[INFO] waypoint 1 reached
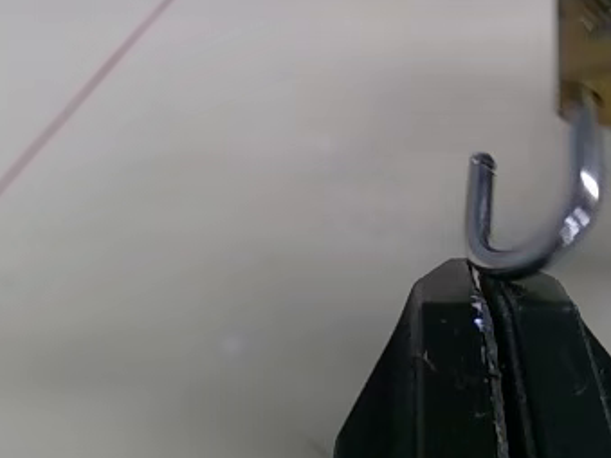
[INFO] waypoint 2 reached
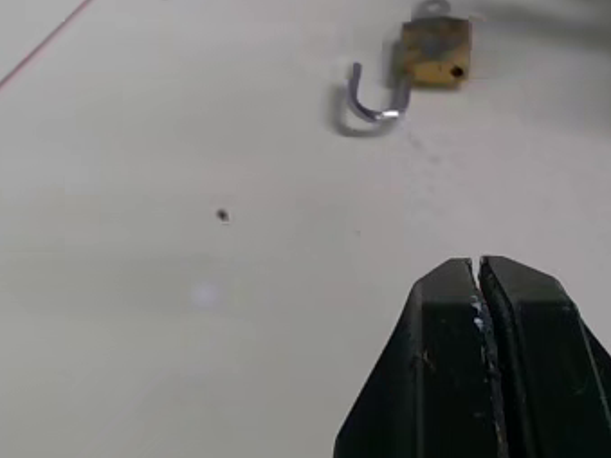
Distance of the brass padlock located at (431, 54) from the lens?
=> About 22.7 cm.
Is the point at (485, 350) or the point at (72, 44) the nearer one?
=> The point at (485, 350).
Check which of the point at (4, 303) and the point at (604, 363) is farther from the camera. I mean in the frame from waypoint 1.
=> The point at (4, 303).
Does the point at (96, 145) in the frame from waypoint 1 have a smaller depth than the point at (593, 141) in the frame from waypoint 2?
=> No.
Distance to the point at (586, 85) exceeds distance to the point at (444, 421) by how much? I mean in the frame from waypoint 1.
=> About 2.6 cm.
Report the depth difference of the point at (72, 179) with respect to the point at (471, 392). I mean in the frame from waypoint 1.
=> About 19.5 cm.
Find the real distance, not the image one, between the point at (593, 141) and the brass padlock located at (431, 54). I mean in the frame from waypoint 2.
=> About 5.9 cm.
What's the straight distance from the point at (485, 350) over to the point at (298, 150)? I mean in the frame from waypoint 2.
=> About 14.8 cm.
